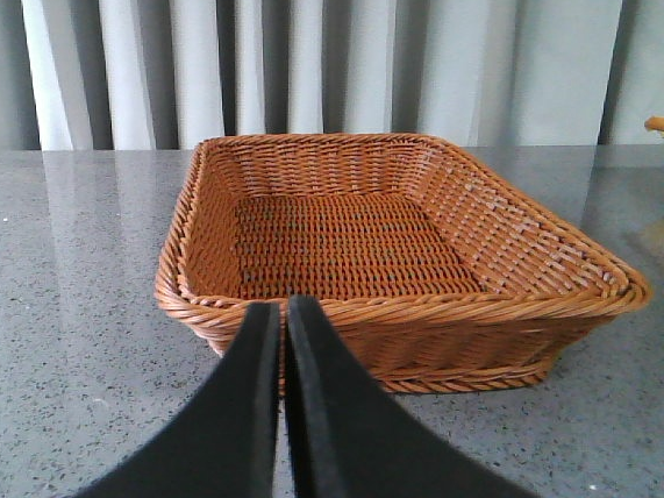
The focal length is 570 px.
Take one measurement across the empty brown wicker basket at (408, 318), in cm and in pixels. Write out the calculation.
Actual size ≈ 25.8 cm
Opposite edges: (174, 213), (626, 311)
Size in pixels = √((626 − 174)² + (311 − 213)²) = 463 px
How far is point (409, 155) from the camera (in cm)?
56.5
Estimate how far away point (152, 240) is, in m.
0.496
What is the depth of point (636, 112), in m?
0.803
